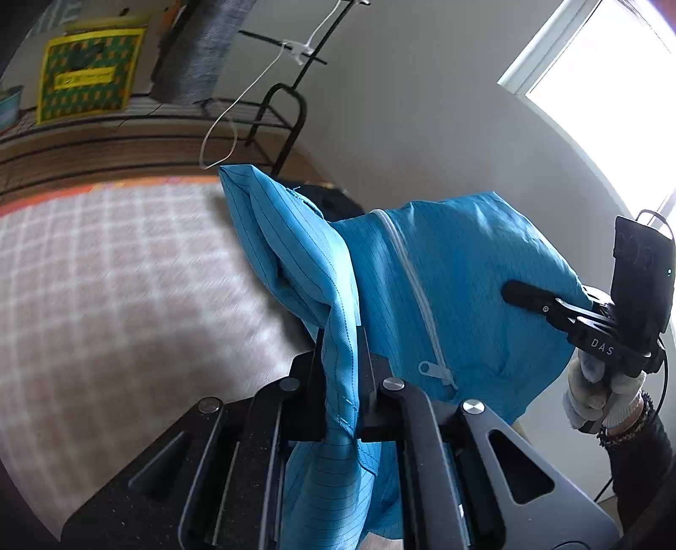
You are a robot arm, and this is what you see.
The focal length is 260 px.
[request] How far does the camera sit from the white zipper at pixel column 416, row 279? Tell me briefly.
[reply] Depth: 17.2 centimetres.
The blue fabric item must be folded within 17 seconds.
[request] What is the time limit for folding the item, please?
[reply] The time limit is 17 seconds.
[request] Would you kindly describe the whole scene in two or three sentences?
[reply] Black gripper jaws in the foreground are holding a blue, finely striped fabric item, while a gloved hand on the right operates another black gripper that also holds it. A checked cloth surface lies to the left, with a black metal rack behind it. Bright light comes through a window at the upper right.
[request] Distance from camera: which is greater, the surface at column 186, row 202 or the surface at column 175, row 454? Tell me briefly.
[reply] The surface at column 186, row 202 is deeper.
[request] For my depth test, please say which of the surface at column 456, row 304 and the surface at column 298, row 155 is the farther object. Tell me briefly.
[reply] The surface at column 298, row 155, it's more distant.
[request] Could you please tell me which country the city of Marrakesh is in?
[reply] Morocco
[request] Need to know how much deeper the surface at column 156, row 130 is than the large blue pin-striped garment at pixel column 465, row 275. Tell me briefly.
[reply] by 60.5 centimetres
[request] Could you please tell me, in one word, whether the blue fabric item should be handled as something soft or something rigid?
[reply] Soft
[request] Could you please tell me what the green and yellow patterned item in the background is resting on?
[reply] It is resting on a rack with dark metal bars.
